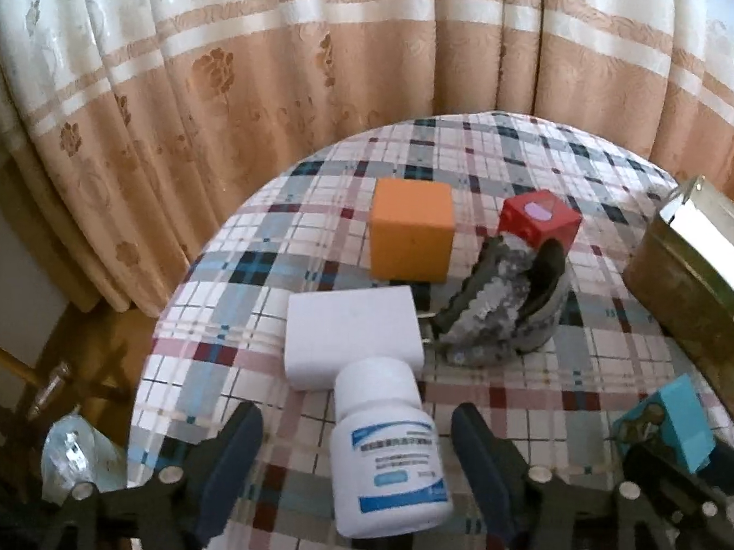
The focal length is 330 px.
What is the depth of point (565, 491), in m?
0.062
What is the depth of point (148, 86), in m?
0.363
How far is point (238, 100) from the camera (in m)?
0.414
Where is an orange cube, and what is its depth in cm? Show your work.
Position in the image: (413, 212)
Endpoints: (369, 227), (453, 231)
Apparent size = √((453 − 369)² + (231 − 227)²) = 84 px
Real size ≈ 3.8 cm
Distance from the camera = focal length × real size / apparent size = 330 × 3.8 / 84 = 14.9 cm
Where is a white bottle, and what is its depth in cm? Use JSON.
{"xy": [386, 462], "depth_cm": 8.4}
